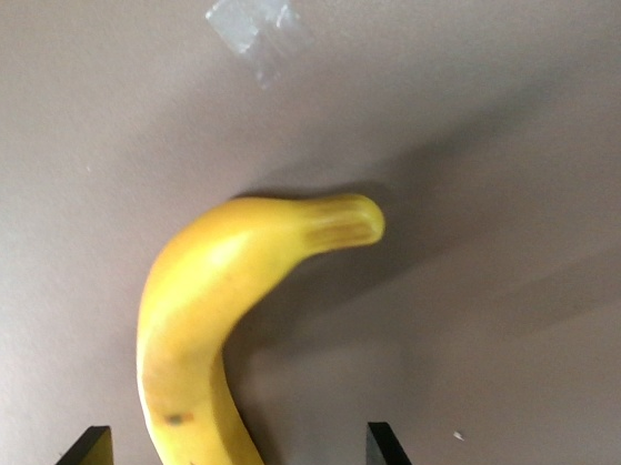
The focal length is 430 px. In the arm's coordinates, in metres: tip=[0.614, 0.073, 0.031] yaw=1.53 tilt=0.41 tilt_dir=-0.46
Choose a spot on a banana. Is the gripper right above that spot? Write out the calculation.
Banana: at (216, 367)
Going straight down, the gripper lands at: (261, 368)
Gap right in the picture ≈ -0.013 m
Gap up in the picture ≈ 0.019 m
Picture right, in the arm's axes = (cos(yaw), sin(yaw)) = (cos(1.53), sin(1.53)) = (0.041, 0.999)
Picture up, in the arm's axes = (-sin(yaw), cos(yaw)) = (-0.999, 0.041)
Move = gap right * picture right + gap up * picture up = -0.013 * (0.041, 0.999) + 0.019 * (-0.999, 0.041) = (-0.020, -0.012) m
New position = tip + move = (0.614, 0.073) + (-0.020, -0.012) = (0.594, 0.061) m
Length of the move = sqrt((-0.020)^2 + (-0.012)^2) = 0.023 m
Lined up (within 0.02 m)? 0.023 >= 0.02, so no
